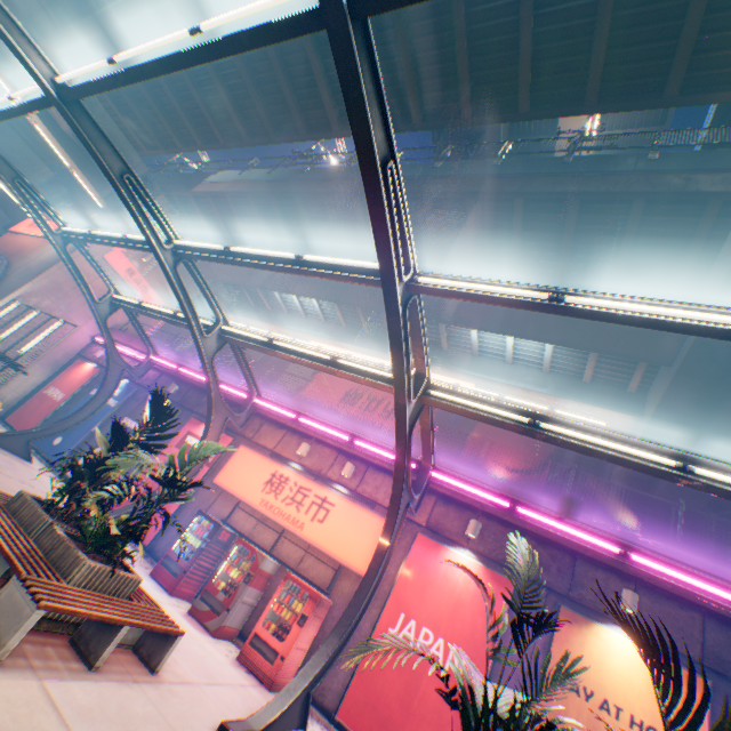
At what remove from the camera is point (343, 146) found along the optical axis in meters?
26.6

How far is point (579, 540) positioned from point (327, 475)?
7197 mm

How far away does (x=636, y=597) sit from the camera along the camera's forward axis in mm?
7887

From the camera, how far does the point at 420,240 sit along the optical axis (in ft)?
54.1

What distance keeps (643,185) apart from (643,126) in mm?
15636

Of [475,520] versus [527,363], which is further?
[527,363]

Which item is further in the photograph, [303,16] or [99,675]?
[99,675]

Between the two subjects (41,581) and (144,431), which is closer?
(41,581)

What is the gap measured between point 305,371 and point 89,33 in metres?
37.4

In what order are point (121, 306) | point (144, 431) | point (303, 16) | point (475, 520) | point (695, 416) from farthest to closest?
point (121, 306)
point (695, 416)
point (475, 520)
point (144, 431)
point (303, 16)

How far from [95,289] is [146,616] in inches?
852

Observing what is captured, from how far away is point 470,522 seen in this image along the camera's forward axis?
9.69 m

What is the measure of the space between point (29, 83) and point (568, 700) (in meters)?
31.4

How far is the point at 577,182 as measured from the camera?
1212 centimetres

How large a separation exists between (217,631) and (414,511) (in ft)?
18.4

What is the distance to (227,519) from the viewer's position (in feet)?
39.0

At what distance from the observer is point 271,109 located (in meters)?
15.3

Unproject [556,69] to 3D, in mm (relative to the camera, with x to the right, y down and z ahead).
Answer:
(5263, -8154, 10055)

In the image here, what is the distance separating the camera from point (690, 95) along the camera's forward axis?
901 cm

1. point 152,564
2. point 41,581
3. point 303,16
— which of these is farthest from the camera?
point 152,564

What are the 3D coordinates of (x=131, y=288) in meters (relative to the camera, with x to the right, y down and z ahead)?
(-14.56, -4.81, 22.78)

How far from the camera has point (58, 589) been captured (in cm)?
457

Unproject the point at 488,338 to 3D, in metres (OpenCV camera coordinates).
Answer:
(6.32, -1.38, 18.81)
